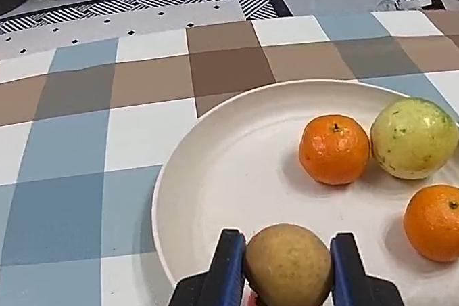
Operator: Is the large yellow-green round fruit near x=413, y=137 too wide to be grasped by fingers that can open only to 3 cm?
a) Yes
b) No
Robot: a
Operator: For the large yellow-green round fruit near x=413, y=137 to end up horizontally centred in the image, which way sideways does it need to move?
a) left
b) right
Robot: a
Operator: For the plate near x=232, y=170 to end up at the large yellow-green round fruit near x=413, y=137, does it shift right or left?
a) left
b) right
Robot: b
